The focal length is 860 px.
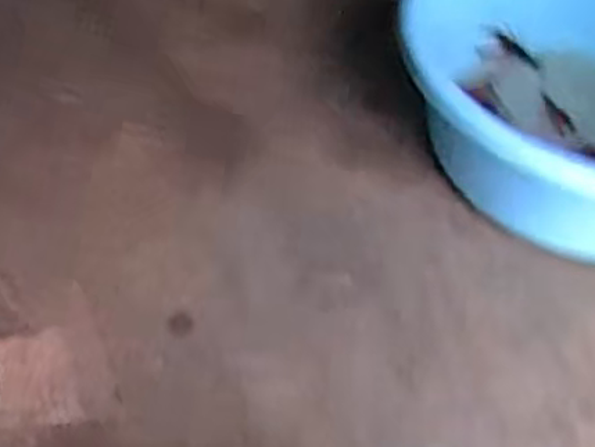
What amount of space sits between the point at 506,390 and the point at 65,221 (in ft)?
1.884

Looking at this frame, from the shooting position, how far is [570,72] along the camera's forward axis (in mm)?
1262

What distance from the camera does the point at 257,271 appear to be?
3.483 ft

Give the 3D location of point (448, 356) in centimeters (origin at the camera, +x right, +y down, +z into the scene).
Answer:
(17.2, 15.0, 97.4)

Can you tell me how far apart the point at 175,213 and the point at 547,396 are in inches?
19.99

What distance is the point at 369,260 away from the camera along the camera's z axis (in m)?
1.070

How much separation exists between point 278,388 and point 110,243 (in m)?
0.296

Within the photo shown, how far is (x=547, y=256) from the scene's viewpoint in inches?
41.90

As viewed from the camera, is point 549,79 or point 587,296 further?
point 549,79

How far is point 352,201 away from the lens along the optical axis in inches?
44.07

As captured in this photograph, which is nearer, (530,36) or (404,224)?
(404,224)

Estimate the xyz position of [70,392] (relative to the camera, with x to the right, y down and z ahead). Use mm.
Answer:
(-237, 176, 918)

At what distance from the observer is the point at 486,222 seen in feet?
3.546

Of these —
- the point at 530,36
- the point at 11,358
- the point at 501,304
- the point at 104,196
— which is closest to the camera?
the point at 11,358

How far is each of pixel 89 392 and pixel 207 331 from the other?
5.78 inches

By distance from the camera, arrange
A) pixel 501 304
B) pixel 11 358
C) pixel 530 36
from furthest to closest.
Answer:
pixel 530 36, pixel 501 304, pixel 11 358

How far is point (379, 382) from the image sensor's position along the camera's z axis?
3.126ft

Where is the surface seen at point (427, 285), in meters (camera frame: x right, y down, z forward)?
(0.158, 0.074, 1.031)

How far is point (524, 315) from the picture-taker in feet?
3.314

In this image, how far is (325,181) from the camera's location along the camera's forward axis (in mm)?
1131

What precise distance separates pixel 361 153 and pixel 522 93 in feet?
1.072

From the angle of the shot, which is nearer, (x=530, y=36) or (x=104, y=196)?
(x=104, y=196)

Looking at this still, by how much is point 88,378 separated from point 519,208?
0.523 m
